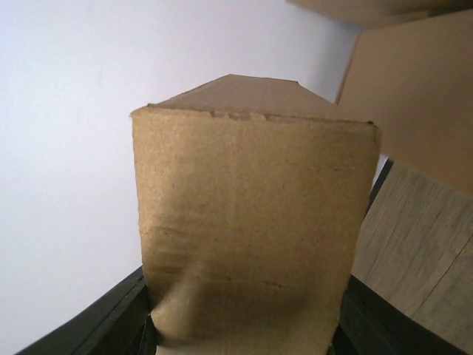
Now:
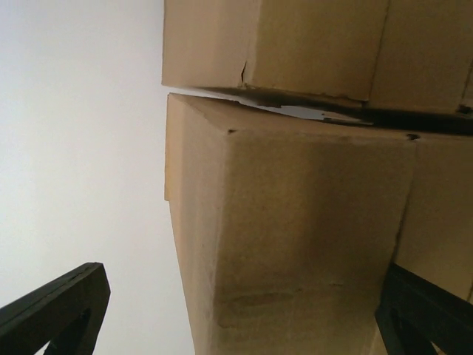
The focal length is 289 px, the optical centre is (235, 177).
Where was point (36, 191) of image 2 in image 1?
[153, 85]
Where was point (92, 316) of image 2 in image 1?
on the gripper
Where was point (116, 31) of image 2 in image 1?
out of view
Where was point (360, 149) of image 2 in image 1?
moved
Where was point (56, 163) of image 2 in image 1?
[174, 63]
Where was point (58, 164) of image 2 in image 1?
[175, 64]
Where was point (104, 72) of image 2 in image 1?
out of view
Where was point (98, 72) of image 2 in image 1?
out of view
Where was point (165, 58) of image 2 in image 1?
out of view
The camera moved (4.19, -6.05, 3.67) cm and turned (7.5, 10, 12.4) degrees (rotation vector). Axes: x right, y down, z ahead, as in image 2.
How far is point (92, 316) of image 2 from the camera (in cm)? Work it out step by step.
Match in image 1: it moves with the camera, so can't triangulate
Depth by eye ~ 8.7 cm
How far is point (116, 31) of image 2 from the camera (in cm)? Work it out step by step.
Match in image 1: out of view, so can't triangulate
Depth by eye ~ 33.6 cm
